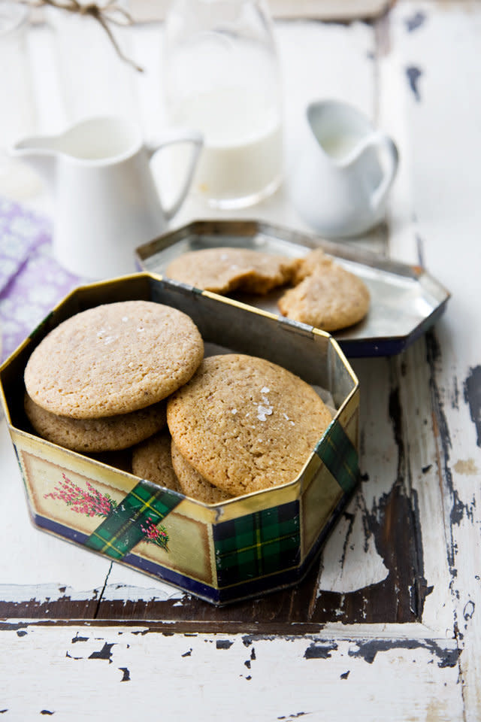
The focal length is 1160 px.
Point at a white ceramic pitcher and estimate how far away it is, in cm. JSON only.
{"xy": [103, 191], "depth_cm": 65.1}
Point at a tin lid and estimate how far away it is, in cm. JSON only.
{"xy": [378, 272], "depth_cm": 66.1}
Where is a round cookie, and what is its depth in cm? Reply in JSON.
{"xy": [113, 359], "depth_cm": 53.9}
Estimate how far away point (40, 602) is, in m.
0.536
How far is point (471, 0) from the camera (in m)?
0.905
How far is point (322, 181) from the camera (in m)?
0.692
